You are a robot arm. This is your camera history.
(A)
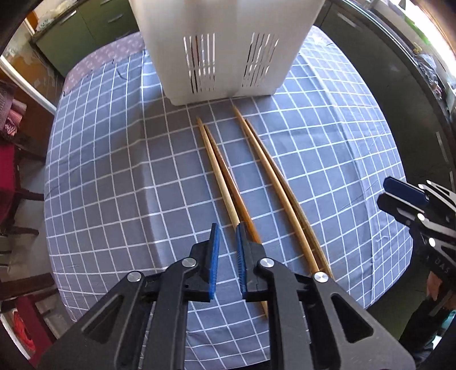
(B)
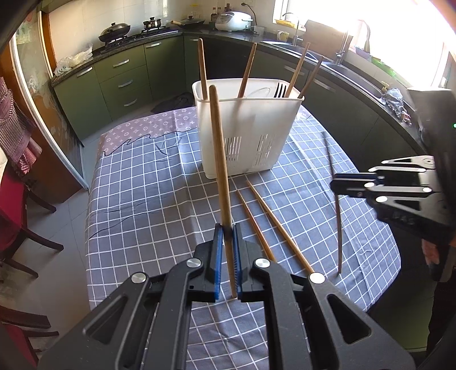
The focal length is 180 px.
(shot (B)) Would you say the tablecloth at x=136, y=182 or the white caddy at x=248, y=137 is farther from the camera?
The tablecloth
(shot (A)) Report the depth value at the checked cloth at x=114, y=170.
0.169 m
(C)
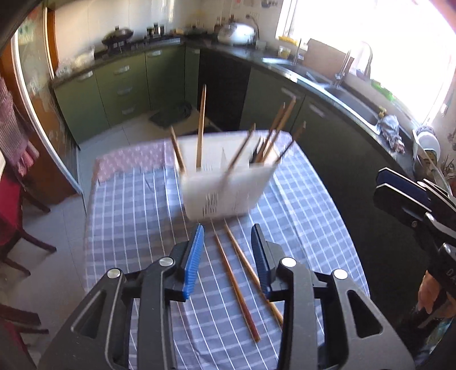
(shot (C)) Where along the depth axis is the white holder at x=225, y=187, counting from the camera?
0.251 m
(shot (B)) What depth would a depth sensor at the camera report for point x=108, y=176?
0.302 m
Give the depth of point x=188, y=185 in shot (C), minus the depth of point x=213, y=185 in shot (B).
-0.074 m
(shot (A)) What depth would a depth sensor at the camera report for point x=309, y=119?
0.191 m
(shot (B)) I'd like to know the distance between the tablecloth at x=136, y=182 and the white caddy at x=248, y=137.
0.217 m
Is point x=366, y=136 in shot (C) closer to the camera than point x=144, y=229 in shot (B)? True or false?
False
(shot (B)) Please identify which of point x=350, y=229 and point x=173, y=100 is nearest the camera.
Point x=350, y=229
